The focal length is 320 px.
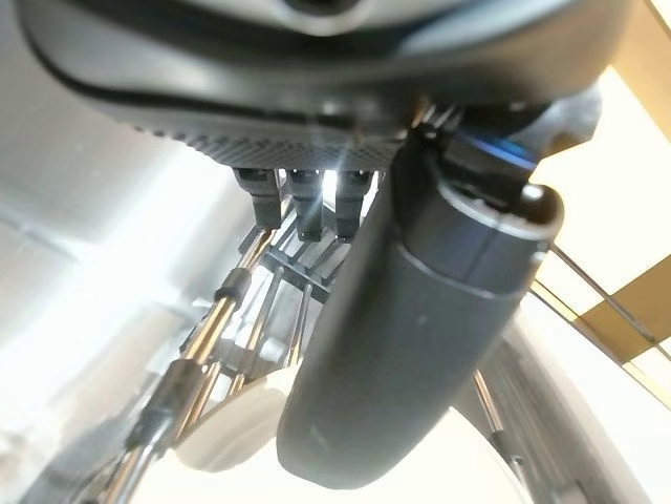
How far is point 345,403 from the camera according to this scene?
0.233 ft

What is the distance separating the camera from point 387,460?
7.8cm

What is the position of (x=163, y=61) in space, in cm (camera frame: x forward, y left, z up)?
(4.3, 2.5, 2.8)

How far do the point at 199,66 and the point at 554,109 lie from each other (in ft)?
0.166

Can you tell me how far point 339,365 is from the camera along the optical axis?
6.9 centimetres

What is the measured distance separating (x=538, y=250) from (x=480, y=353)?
0.023 metres

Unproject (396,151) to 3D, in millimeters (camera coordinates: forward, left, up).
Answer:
(61, -9, 22)

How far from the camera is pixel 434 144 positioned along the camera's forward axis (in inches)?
2.00

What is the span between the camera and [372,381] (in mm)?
66

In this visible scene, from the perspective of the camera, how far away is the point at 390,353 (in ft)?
0.204

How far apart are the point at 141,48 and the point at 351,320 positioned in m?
0.053

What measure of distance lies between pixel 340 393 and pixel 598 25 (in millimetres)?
73

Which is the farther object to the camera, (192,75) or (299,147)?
(299,147)

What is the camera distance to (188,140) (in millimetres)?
64

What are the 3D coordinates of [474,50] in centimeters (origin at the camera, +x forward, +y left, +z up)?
(4.0, -1.6, 2.7)

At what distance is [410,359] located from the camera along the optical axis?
0.203 feet

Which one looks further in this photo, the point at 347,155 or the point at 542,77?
the point at 347,155

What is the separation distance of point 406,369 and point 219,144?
59 millimetres

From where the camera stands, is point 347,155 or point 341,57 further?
point 347,155

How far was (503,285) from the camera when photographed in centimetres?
5.3
